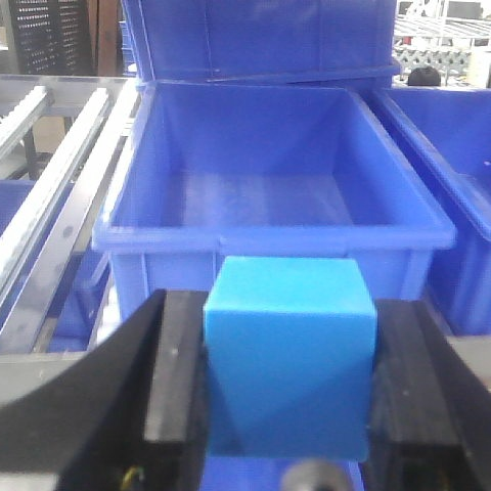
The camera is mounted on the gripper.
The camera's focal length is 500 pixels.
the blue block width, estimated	3.3 centimeters
